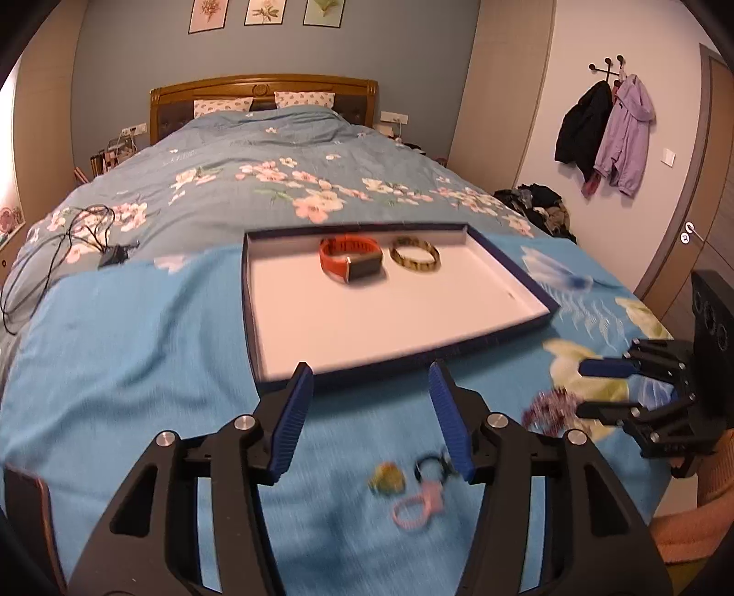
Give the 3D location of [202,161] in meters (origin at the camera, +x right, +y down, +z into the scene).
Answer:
(-0.534, -0.425, 0.705)

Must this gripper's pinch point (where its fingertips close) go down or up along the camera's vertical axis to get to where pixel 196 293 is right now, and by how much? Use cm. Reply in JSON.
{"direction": "up", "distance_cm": 3.7}

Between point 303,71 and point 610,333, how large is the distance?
2355 mm

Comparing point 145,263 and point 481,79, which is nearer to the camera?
point 145,263

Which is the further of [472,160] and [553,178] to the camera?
[472,160]

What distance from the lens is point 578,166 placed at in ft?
3.778

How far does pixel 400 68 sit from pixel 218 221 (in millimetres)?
2273

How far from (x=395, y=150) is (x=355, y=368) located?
4.519 feet

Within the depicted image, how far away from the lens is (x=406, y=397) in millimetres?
190

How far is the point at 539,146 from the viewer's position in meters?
1.515

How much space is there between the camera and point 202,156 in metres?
0.747

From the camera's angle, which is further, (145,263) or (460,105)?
(460,105)

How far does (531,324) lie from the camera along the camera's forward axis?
0.242 meters

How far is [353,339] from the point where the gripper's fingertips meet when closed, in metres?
0.094

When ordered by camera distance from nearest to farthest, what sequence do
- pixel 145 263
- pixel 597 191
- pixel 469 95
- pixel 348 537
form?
1. pixel 348 537
2. pixel 145 263
3. pixel 597 191
4. pixel 469 95

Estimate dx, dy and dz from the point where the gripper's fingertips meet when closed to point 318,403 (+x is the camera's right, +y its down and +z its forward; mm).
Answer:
(-35, 36, 45)

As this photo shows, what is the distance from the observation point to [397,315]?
9.99 inches

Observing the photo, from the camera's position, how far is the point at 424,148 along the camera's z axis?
2364 mm

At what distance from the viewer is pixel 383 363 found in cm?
17.9

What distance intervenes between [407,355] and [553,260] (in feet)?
1.294

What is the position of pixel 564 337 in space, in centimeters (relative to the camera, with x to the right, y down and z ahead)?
(22.1, 4.8, 26.5)

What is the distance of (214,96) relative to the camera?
4.658 ft

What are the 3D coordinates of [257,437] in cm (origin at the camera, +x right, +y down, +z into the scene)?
(-3.3, 4.2, 7.1)

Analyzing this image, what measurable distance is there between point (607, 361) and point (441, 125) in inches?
105.89

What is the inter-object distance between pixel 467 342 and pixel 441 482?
0.106 meters

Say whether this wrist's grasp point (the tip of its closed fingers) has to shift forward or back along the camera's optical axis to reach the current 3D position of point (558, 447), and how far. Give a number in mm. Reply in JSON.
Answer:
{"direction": "back", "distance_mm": 67}

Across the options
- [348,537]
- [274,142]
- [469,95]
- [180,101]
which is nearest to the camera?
[348,537]
